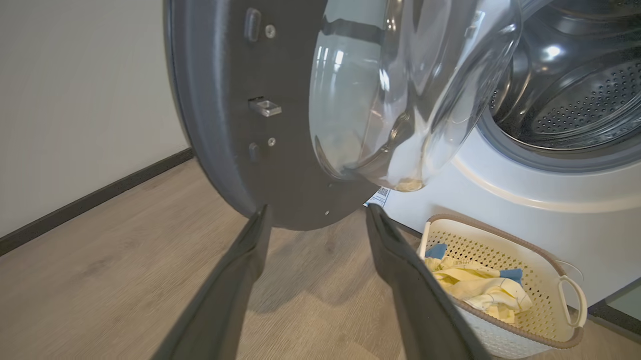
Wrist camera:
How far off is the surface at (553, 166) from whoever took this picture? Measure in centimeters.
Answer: 45.0 centimetres
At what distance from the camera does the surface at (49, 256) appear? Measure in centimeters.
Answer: 58.8 centimetres
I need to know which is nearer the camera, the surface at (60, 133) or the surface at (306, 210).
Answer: The surface at (306, 210)
